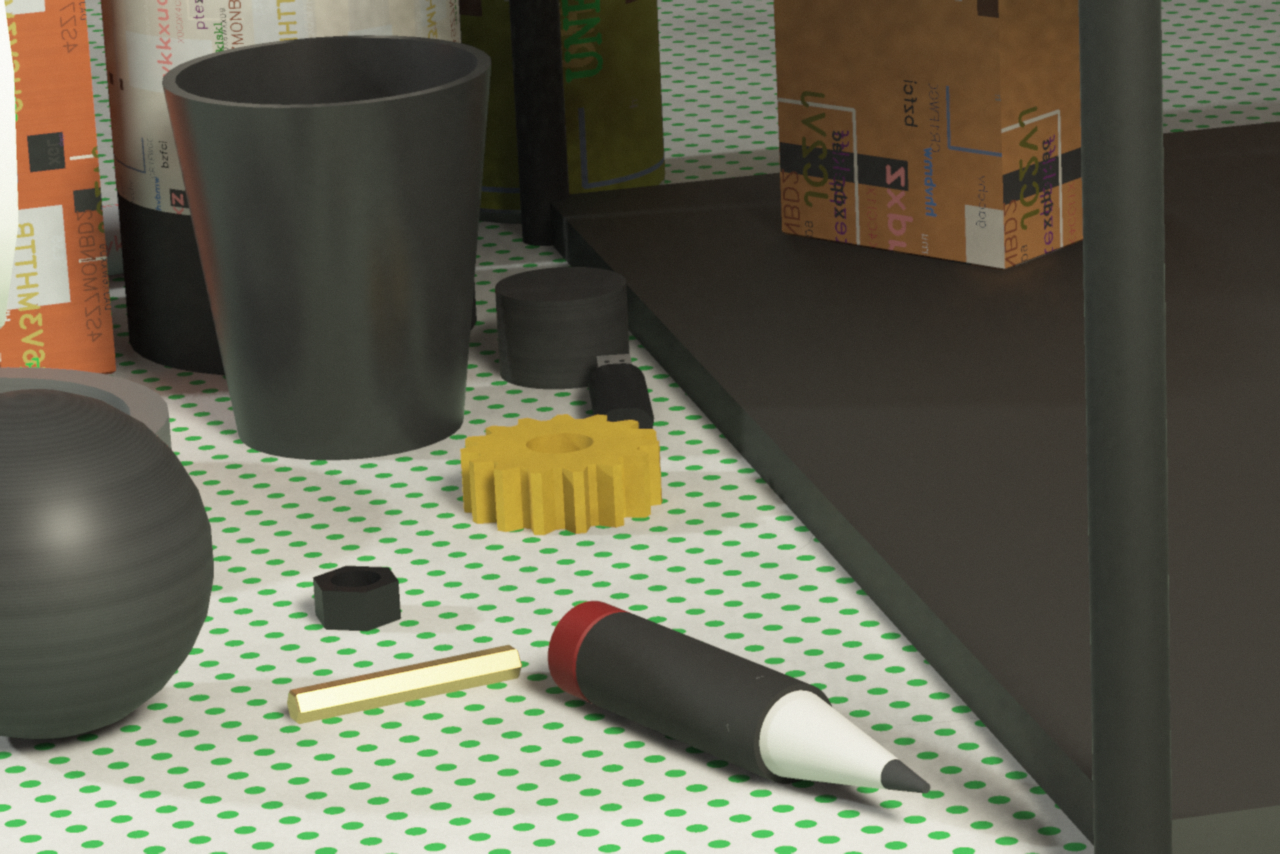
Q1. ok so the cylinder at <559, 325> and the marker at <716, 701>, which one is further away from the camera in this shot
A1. Probably the cylinder.

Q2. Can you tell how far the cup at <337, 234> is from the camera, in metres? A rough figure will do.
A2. Looks like 1.00 meters.

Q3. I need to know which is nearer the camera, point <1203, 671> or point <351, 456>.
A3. Point <1203, 671> is nearer the lens.

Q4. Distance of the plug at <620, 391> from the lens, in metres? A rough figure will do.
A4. Roughly 1.03 meters.

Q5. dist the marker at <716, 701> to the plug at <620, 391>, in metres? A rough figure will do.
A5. 0.22 meters or so.

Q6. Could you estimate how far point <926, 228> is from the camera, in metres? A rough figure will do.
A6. Close to 1.12 meters.

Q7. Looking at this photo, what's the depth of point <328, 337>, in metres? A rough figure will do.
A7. About 1.01 meters.

